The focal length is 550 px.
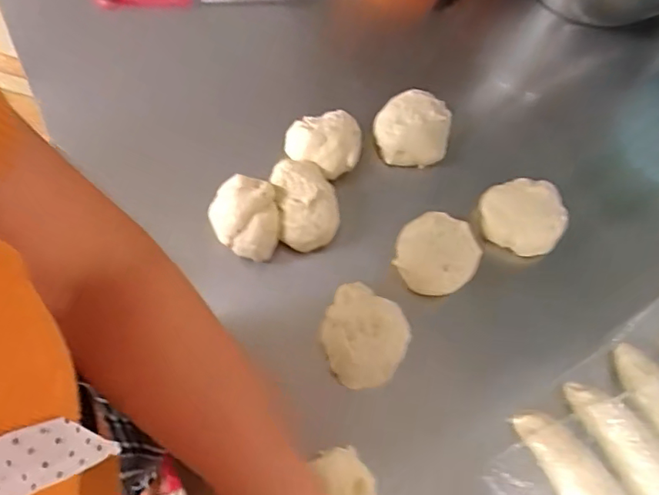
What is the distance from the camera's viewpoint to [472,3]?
700 millimetres

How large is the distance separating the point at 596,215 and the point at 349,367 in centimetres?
59.3

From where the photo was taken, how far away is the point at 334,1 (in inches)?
27.32

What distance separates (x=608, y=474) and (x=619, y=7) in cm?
49.7

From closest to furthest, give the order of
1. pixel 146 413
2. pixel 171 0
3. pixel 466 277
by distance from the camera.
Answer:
pixel 146 413, pixel 466 277, pixel 171 0

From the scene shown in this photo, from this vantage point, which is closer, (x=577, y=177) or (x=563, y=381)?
(x=563, y=381)

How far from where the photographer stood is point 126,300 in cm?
29.6

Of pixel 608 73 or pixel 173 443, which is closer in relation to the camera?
pixel 173 443

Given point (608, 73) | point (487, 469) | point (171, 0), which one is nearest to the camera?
point (487, 469)

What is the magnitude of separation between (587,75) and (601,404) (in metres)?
0.496

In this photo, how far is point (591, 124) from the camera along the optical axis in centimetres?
78.6

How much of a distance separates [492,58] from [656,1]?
8.10 inches

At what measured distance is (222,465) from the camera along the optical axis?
1.057 ft

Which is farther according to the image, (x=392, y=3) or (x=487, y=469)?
(x=392, y=3)

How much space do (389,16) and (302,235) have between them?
1.205 feet

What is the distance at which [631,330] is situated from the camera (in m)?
0.491

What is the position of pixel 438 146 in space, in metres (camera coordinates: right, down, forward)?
(0.114, -0.106, 0.570)

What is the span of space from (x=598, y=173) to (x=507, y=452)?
52.5cm

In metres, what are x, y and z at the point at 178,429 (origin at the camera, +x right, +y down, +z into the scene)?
(-0.087, 0.105, 0.317)

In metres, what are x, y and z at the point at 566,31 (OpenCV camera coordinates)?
(0.315, -0.288, 0.728)

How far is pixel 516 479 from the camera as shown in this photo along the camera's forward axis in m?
0.442

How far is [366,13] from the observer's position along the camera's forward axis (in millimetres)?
711

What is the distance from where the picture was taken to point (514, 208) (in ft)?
1.723
